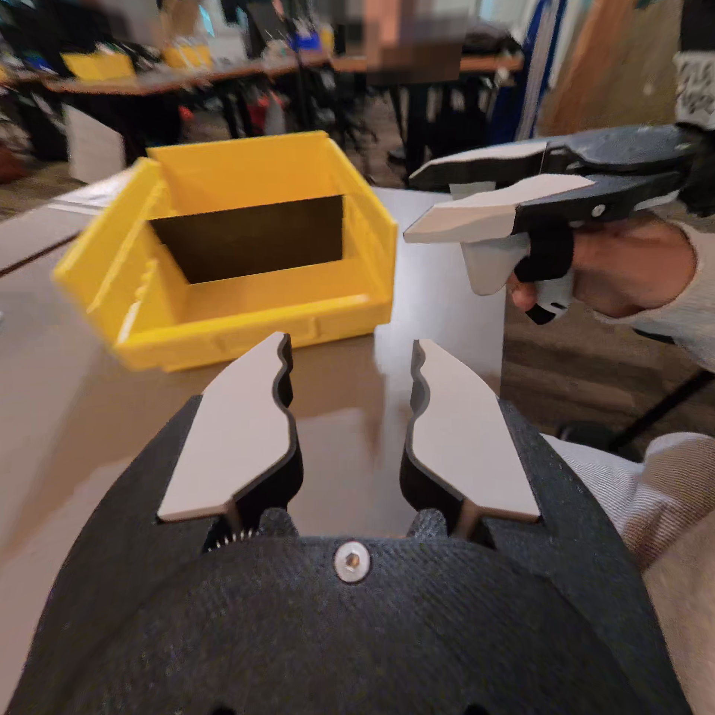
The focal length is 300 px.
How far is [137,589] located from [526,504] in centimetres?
7.3

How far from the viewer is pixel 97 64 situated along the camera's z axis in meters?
1.740

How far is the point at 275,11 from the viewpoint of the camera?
9.226ft

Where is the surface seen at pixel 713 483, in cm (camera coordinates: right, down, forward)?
(26.4, 9.4, 22.2)

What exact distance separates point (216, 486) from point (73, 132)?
9.577 feet

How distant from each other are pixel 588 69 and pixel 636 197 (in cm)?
266.1

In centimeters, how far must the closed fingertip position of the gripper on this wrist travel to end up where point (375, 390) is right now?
10.3

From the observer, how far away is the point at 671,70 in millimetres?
2704

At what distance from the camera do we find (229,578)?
0.048m

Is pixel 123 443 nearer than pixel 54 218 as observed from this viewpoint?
Yes

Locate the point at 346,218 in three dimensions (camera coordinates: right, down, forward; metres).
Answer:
(-0.012, -0.149, 0.321)

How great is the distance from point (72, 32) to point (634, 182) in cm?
316.6

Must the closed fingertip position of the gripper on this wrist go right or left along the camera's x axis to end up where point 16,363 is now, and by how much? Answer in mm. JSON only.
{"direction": "left", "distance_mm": 307}

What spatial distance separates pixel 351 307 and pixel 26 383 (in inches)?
11.23

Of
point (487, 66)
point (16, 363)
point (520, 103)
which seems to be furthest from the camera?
point (520, 103)

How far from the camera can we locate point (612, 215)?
0.145 meters

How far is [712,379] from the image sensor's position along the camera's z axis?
0.603 m

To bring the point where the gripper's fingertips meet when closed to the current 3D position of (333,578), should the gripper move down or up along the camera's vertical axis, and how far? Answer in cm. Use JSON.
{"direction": "down", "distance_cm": 4.5}

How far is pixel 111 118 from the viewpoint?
6.186ft

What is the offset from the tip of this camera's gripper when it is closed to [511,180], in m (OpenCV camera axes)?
(0.107, -0.112, 0.062)

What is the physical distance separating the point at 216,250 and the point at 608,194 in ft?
1.061

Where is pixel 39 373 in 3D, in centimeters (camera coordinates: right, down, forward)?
(-27.8, 1.4, 26.2)

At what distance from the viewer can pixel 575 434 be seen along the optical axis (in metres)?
0.945

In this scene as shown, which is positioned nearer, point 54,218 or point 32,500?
point 32,500

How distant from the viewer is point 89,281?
19.6cm

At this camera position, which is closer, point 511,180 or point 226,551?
point 226,551

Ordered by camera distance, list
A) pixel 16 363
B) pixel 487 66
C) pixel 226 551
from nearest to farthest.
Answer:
pixel 226 551 < pixel 16 363 < pixel 487 66
